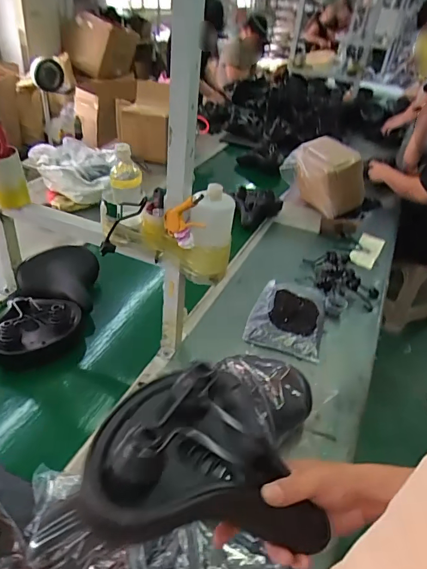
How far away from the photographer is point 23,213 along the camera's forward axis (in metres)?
1.104

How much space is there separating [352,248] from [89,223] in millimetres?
990

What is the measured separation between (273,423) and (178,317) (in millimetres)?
350

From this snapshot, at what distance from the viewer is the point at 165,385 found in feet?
1.781

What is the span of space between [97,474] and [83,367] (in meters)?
0.858

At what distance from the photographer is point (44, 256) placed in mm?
1212

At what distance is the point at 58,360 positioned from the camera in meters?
1.139

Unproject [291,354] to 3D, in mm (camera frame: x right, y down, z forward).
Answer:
(207, 188, 1127)

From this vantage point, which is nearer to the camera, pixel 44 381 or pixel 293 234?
pixel 44 381

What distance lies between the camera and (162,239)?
91.7cm

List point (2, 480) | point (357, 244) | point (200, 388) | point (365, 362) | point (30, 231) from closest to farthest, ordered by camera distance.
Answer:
point (200, 388) < point (2, 480) < point (365, 362) < point (30, 231) < point (357, 244)

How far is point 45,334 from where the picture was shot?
105.5 cm

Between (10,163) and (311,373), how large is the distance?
899 mm

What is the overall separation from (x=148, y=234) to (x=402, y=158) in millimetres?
1607

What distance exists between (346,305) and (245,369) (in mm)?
519

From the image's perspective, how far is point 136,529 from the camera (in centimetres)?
36.7

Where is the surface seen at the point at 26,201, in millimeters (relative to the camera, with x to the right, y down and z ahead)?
(-481, -213, 1085)

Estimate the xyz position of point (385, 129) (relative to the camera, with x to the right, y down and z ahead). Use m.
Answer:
(0.975, -0.880, 2.388)

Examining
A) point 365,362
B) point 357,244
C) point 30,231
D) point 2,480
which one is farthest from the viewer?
point 357,244

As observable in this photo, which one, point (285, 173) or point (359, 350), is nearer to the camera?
point (359, 350)

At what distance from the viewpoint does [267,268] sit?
151.1cm

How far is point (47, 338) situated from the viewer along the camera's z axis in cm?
104.5

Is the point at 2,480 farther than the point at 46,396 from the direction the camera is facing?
No
